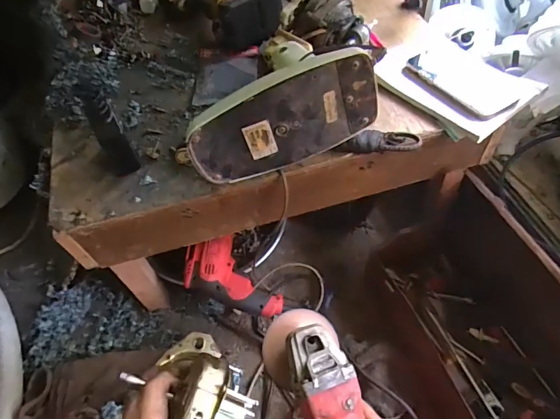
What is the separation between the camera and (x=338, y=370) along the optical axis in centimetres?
44.4

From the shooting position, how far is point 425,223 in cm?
74.6

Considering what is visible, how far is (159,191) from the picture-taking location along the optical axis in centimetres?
55.0

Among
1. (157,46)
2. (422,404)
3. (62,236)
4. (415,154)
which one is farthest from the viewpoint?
(157,46)

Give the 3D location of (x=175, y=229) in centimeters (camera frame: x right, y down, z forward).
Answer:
(-14.8, 2.8, 58.3)

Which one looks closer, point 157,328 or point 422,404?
point 422,404

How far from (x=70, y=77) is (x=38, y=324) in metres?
0.452

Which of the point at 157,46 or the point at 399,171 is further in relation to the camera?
the point at 157,46

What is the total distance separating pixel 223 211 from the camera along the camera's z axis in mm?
570

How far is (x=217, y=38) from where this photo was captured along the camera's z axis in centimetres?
69.3

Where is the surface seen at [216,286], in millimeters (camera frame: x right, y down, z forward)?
(-104, 127, 678)

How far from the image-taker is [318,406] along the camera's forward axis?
430mm

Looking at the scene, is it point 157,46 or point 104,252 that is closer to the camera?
point 104,252

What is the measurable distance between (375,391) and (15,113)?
1.072m

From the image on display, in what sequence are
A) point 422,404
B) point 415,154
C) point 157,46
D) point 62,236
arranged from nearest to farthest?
point 62,236 < point 415,154 < point 422,404 < point 157,46

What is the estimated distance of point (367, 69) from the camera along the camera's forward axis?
471mm

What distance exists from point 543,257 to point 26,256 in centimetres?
96.3

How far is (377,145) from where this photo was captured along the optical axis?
1.760 ft

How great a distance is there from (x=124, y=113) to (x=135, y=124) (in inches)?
1.38

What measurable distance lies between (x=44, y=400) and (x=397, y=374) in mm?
593

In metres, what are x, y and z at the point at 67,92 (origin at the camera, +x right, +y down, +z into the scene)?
(-0.326, -0.179, 0.631)

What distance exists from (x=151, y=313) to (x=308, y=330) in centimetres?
42.0

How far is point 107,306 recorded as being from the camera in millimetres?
796
